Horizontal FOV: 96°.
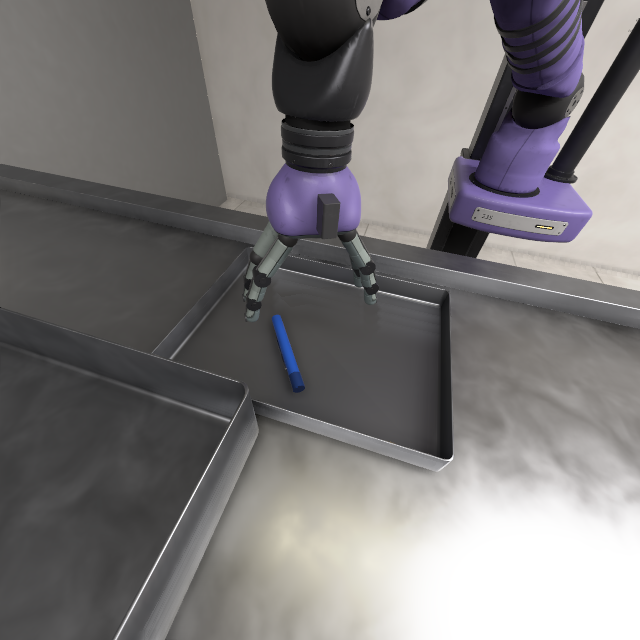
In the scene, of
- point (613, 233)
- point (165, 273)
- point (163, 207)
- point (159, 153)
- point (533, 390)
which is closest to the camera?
point (533, 390)

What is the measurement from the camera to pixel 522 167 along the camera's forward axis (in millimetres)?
620

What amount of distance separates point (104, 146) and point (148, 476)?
75.52 inches

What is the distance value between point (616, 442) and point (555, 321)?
0.193 meters

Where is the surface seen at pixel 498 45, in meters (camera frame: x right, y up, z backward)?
(1.001, 1.539, -1.595)

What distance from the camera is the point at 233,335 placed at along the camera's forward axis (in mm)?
394

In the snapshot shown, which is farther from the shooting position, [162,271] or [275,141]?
[275,141]

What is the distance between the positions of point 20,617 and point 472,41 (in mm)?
2523

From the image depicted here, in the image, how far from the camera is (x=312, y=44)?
0.592ft

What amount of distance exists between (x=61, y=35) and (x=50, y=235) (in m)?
1.409

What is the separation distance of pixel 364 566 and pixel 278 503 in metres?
0.087

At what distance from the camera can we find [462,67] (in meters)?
1.696

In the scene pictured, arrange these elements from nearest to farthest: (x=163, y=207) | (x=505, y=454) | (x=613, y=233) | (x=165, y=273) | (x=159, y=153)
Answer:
(x=505, y=454) < (x=165, y=273) < (x=163, y=207) < (x=159, y=153) < (x=613, y=233)

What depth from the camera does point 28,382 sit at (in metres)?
0.330

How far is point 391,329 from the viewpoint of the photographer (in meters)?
0.417

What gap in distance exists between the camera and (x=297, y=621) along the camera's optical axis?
21.3cm

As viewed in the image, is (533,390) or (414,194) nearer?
(533,390)

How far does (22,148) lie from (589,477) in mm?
1989

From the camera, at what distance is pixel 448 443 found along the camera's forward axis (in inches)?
11.16

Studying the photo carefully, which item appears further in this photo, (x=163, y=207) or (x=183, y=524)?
(x=163, y=207)

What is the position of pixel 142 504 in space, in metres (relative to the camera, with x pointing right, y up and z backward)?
(-0.159, -0.165, -0.255)

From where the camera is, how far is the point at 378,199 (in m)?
2.367

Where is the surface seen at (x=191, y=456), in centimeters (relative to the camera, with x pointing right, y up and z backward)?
(-12.9, -13.7, -28.5)
